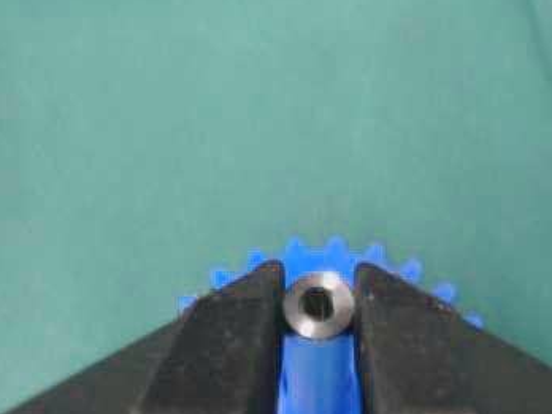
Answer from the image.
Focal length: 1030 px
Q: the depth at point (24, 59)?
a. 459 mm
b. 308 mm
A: b
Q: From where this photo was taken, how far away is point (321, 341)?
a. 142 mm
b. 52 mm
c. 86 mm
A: a
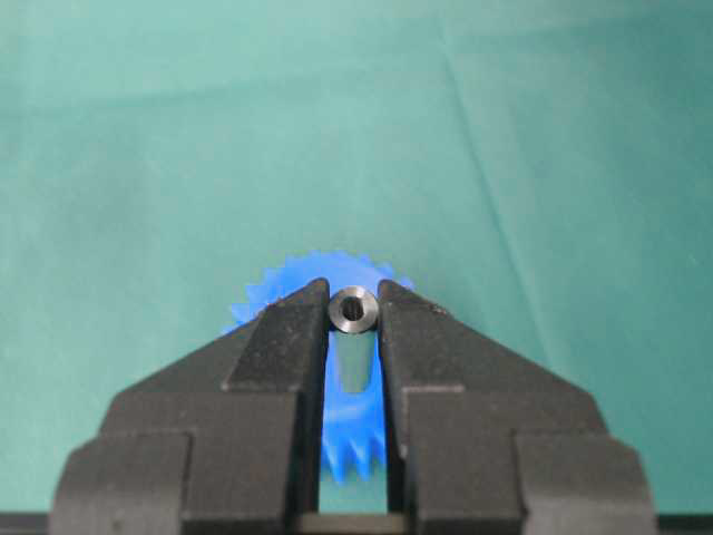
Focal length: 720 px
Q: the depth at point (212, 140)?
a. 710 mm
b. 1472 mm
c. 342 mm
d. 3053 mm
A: c
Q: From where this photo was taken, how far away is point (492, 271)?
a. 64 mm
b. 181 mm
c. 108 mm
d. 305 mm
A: d
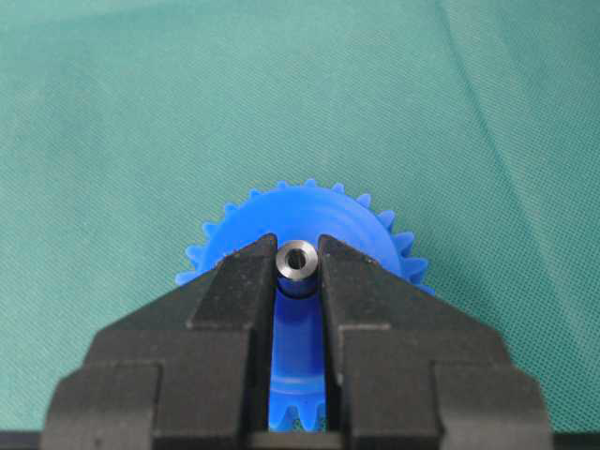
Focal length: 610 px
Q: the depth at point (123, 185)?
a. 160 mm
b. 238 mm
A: b
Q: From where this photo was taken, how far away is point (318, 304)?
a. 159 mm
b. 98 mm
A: a
